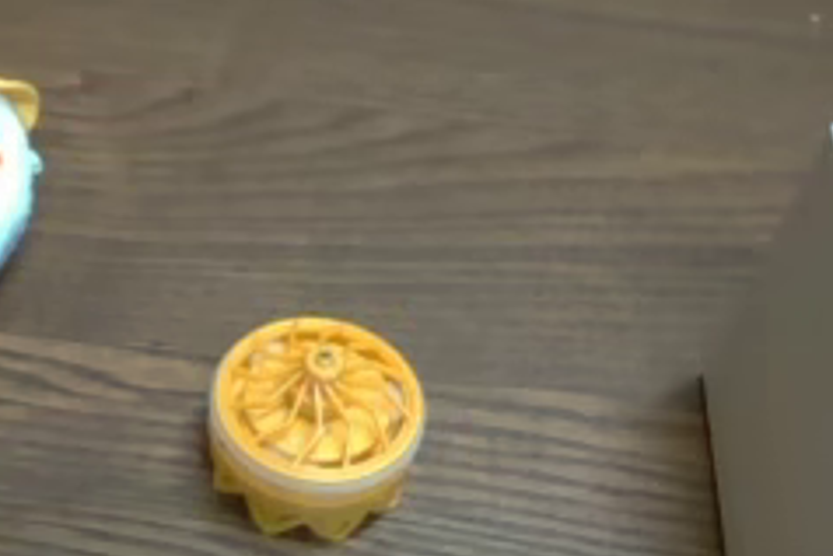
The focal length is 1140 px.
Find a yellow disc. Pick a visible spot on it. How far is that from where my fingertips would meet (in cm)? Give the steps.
Where the fingertips would meet: at (297, 549), depth ≈ 9.5 cm
Yellow disc: at (316, 389), depth ≈ 27.5 cm
Ahead = object depth - fingertip depth = 27.5 - 9.5 = 18.0 cm
Right of the fingertips ≈ 0.3 cm
Down from the fingertips ≈ 2.5 cm
Straight-line distance = sqrt(ahead^2 + right^2 + down^2) = sqrt(18.0^2 + 0.3^2 + 2.5^2) = 18.2 cm
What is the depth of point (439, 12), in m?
0.464
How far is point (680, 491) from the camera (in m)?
0.294
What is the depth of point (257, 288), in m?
0.332
